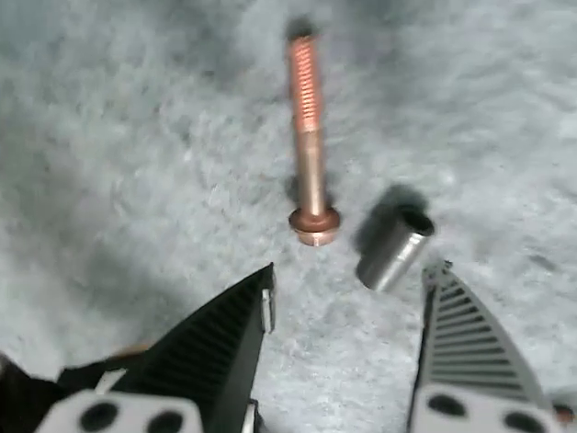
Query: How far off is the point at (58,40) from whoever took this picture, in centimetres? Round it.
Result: 13
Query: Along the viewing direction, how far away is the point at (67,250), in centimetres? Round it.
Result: 18
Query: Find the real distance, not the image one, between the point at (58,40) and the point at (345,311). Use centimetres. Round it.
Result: 15
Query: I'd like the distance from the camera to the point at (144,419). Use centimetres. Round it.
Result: 7
